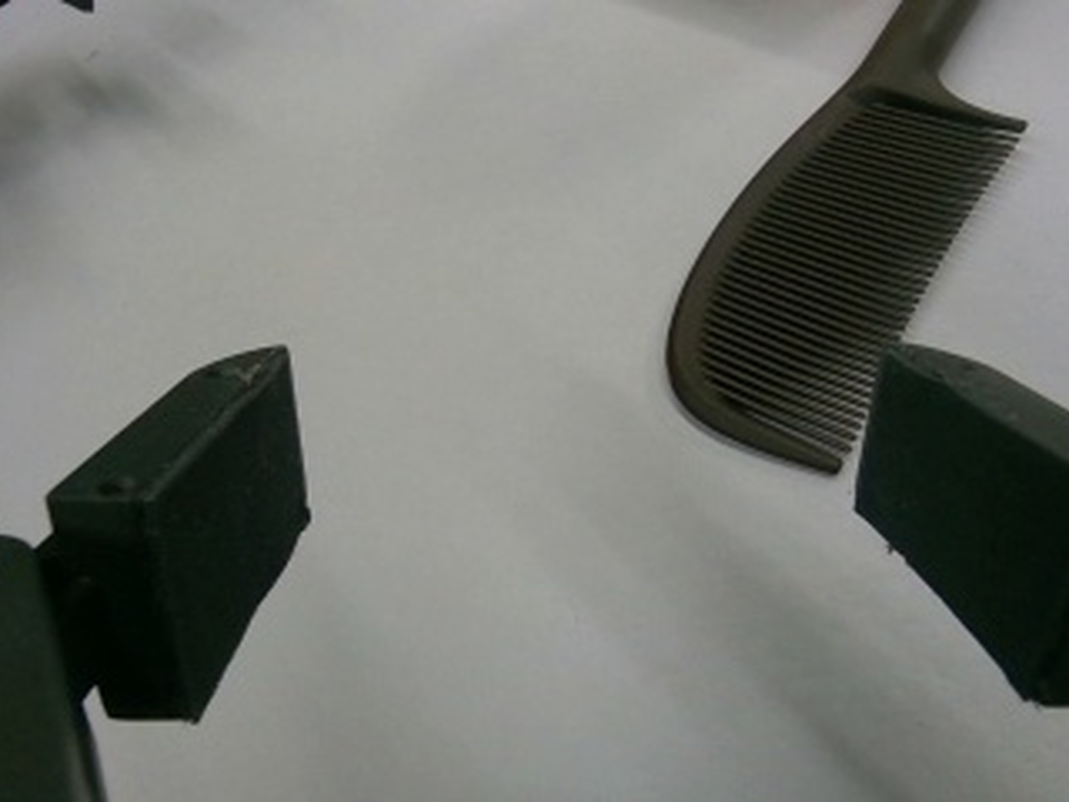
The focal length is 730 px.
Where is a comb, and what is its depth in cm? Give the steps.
Pixel: (830, 242)
Opposite edges: (760, 170), (937, 266)
Size in pixels = sqrt((937 - 760)^2 + (266 - 170)^2) = 201 px
True size ≈ 4.9 cm
Depth = focal length * true size / size in pixels = 730 * 4.9 / 201 = 17.8 cm
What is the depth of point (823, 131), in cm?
19.0
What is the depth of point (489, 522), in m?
0.167
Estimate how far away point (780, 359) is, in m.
0.164
